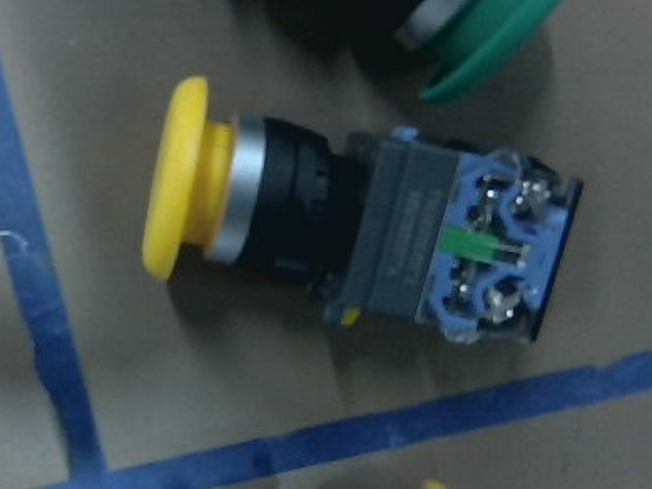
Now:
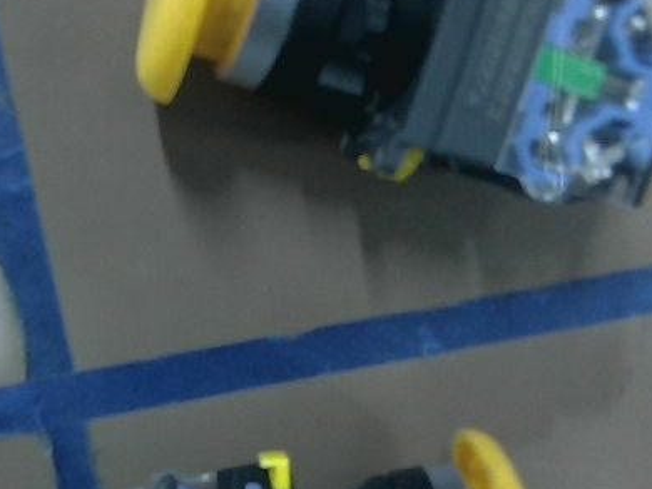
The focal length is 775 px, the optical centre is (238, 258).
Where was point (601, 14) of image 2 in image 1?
[490, 199]
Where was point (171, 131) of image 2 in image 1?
[176, 284]
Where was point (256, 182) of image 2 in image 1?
[245, 317]
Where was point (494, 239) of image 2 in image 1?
[442, 352]
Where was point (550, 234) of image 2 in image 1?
[490, 346]
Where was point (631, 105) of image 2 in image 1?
[521, 264]
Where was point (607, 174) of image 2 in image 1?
[510, 314]
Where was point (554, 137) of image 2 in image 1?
[464, 290]
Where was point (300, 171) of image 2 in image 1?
[279, 307]
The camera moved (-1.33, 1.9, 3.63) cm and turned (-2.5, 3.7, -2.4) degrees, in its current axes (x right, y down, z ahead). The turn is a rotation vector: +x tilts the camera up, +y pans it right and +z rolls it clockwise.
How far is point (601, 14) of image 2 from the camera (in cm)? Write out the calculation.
Same point in image 1: (490, 199)
Lens distortion: small
Corrected for the turn = (490, 199) rotated by (2.5, -3.7, 2.4) degrees = (440, 176)
Parallax in y = 176 − 14 = 162 px
Pixels from centre = 176 − 258 = -82 px
Depth = (focal length × move down − pixels from centre × move ahead) ÷ parallax = (775 × 1.9 − (-82) × 3.63) ÷ 162 = (1472.5 − (-297.66)) ÷ 162 = 1770.16 ÷ 162 = 10.9 cm
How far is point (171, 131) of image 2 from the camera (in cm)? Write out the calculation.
Same point in image 1: (176, 284)
Lens distortion: small
Corrected for the turn = (176, 284) rotated by (2.5, -3.7, 2.4) degrees = (125, 247)
Parallax in y = 247 − 131 = 116 px
Pixels from centre = 247 − 258 = -11 px
Depth = (focal length × move down − pixels from centre × move ahead) ÷ parallax = (775 × 1.9 − (-11) × 3.63) ÷ 116 = (1472.5 − (-39.93)) ÷ 116 = 1512.43 ÷ 116 = 13.0 cm
